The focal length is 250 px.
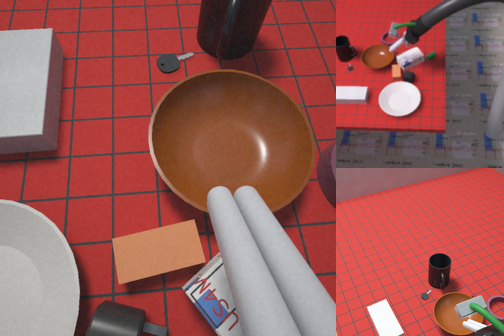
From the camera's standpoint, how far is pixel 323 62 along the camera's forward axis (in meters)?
0.30

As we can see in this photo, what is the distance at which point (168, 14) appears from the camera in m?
0.33

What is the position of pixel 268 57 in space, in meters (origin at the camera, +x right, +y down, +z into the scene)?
(0.124, -0.136, 0.303)

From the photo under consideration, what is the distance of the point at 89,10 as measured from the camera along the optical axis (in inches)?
12.91

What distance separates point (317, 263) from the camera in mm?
218

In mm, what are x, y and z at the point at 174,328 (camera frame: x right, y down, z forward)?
(5, 129, 200)

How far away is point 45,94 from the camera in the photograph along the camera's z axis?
240 mm

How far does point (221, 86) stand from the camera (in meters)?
0.26

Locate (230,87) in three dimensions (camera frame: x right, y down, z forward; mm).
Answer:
(65, -83, 256)

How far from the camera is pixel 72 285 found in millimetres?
190

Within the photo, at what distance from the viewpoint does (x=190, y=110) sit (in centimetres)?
25.8

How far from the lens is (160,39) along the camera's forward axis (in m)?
0.31

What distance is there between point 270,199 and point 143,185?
0.384ft
